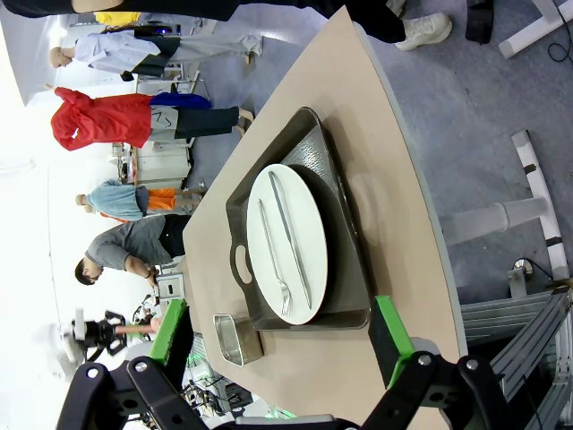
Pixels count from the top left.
Which is the closer of the two, the spot at (473,381) or the plate at (312,259)?
spot at (473,381)
ok so the spot at (270,395) and the spot at (192,261), which one is further away from the camera in this shot
spot at (192,261)
Which is nearer to the camera, would you say: the spot at (203,167) or the spot at (254,150)?
spot at (254,150)
